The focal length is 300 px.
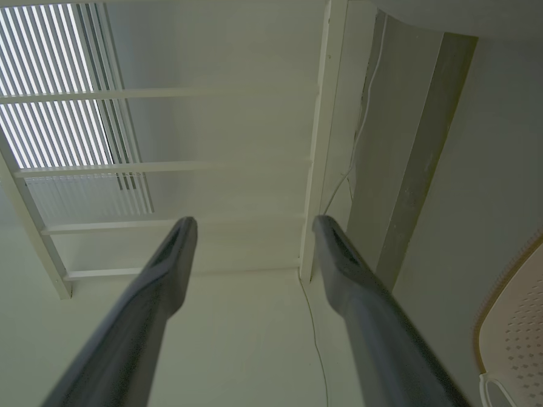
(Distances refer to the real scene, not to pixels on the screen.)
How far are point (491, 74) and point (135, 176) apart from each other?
929 millimetres

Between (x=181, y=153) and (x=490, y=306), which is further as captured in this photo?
(x=181, y=153)

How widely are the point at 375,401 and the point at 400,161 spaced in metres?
0.739

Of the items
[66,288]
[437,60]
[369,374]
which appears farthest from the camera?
[66,288]

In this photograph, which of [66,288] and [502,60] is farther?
[66,288]

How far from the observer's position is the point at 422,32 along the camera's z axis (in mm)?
613

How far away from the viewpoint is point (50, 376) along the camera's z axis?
2.883ft

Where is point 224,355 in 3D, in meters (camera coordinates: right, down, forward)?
(-0.155, 0.505, 0.973)

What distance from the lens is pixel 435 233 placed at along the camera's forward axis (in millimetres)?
731

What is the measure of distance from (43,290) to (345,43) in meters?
1.281

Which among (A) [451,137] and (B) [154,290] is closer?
(B) [154,290]

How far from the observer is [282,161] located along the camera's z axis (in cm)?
81.3

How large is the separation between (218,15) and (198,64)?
5.49 inches

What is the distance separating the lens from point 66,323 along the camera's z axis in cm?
94.4

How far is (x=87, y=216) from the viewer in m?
0.981

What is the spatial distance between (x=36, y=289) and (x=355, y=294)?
50.27 inches

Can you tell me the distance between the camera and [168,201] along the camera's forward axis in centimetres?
107.0

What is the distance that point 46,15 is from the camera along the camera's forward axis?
623 mm

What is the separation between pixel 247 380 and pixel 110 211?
73.3 centimetres

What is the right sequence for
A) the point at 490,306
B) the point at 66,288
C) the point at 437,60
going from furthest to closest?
1. the point at 66,288
2. the point at 437,60
3. the point at 490,306

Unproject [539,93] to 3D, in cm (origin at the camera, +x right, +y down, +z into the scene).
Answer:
(40.6, -16.7, 46.6)

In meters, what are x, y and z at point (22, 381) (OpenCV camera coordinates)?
(-0.811, 0.587, 0.871)

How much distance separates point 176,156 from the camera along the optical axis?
986 mm
